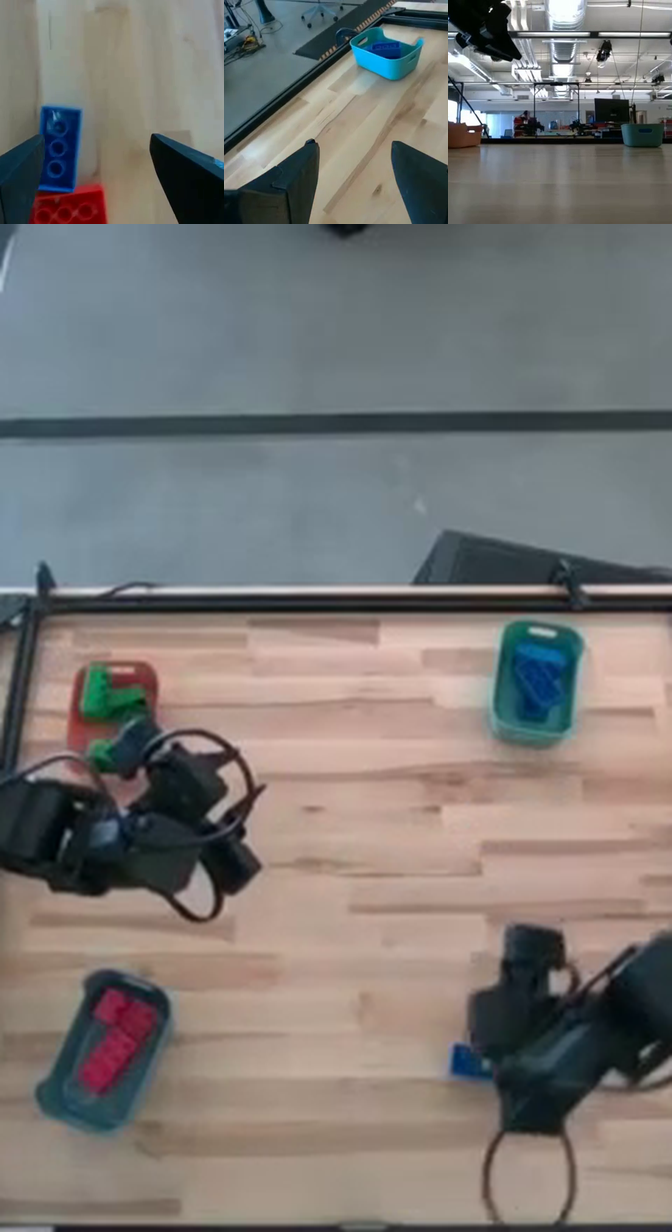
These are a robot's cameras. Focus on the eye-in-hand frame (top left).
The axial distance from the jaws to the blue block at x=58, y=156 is 3.5 cm.
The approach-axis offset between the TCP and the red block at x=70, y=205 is 1.9 cm.
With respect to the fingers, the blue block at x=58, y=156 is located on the left.
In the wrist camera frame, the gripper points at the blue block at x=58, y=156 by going down.
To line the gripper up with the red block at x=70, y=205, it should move 2.0 cm to the left and 6.3 cm down.
